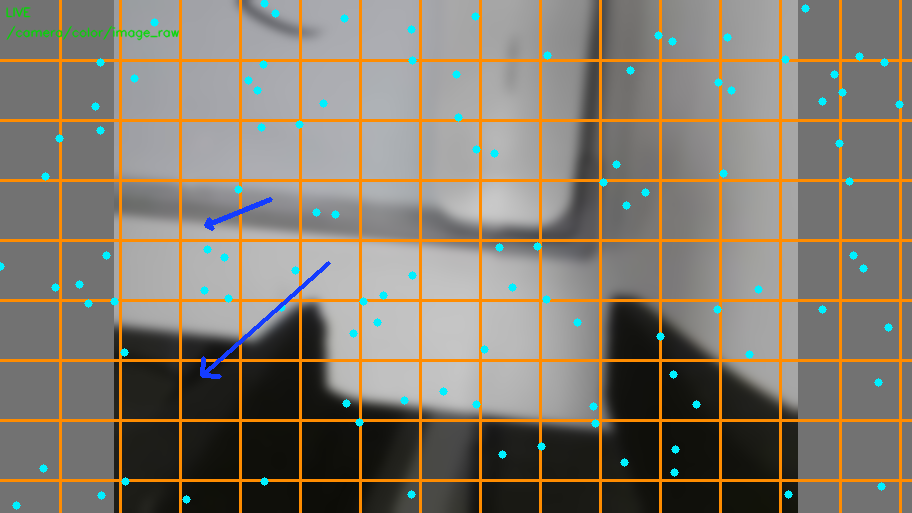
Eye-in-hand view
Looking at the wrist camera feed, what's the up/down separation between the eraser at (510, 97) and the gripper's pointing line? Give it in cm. Up 2.4 cm.
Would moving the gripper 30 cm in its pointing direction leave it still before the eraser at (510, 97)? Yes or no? No.
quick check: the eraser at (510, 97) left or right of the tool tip Right.
